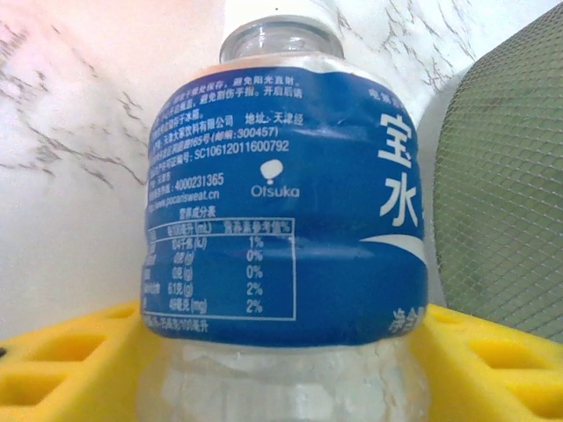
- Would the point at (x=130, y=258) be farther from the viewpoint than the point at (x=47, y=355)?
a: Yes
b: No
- a: Yes
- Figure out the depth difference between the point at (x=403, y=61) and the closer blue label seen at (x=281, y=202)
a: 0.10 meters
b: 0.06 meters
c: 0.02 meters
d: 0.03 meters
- a: 0.10 meters
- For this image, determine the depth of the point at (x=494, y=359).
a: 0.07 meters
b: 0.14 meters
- a: 0.07 meters
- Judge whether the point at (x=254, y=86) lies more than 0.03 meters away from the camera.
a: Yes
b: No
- a: Yes
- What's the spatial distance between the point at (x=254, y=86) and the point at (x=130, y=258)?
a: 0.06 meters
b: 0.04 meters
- a: 0.06 meters
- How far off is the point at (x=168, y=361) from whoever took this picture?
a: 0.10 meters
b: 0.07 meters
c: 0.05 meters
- b: 0.07 meters
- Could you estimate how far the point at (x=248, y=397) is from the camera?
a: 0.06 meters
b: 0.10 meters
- a: 0.06 meters
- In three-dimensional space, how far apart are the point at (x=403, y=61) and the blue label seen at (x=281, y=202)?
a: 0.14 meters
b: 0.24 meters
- a: 0.14 meters
